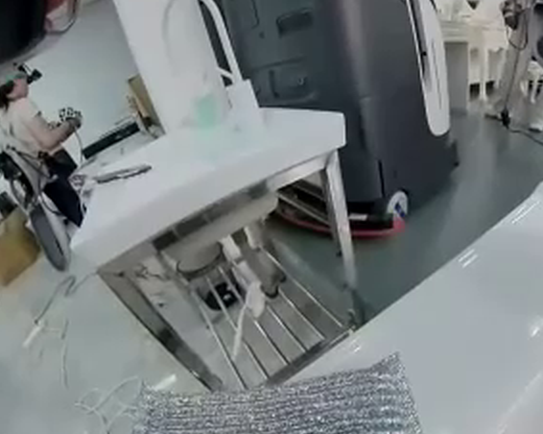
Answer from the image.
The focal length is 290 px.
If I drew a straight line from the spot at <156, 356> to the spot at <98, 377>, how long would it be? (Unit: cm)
39.1
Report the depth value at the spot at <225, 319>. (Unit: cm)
126.4
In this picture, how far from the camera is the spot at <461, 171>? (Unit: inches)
49.9
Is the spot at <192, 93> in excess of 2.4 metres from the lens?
no
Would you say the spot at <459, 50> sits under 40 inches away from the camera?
no
